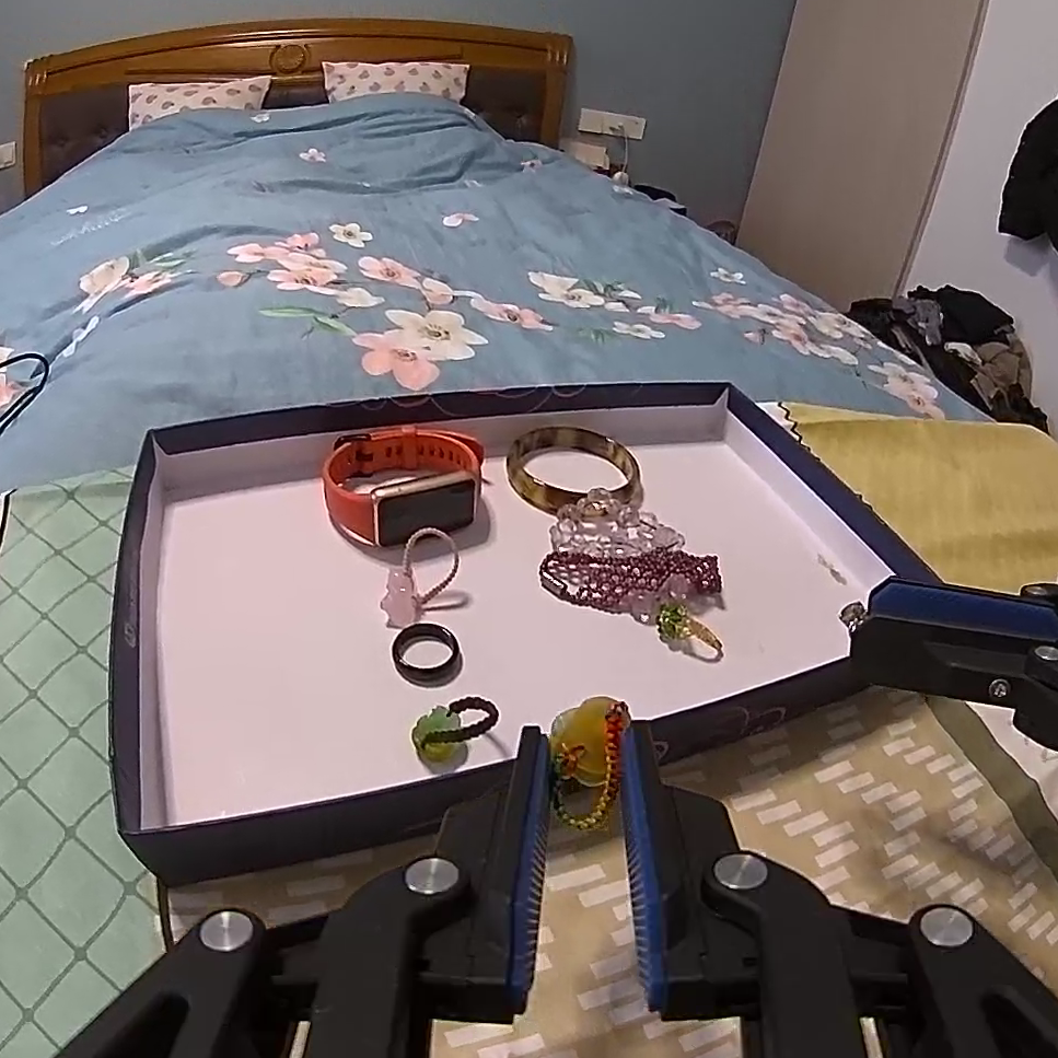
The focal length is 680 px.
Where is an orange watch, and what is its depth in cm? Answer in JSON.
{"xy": [382, 516], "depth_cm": 24.2}
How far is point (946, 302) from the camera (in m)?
1.51
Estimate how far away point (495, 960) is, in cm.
6.9
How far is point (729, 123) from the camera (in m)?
2.16
